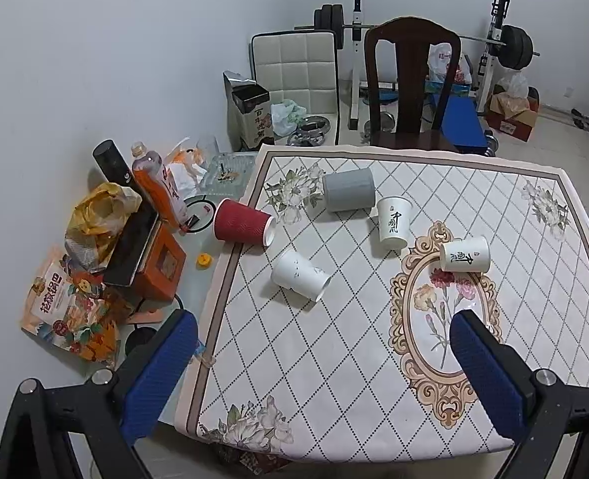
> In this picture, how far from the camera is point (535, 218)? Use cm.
57 cm
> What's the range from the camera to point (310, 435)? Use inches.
16 in
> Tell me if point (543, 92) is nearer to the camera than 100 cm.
nope
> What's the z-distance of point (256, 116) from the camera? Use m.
1.15 m
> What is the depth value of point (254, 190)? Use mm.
737 mm
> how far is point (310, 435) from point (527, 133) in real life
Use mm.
2435 mm
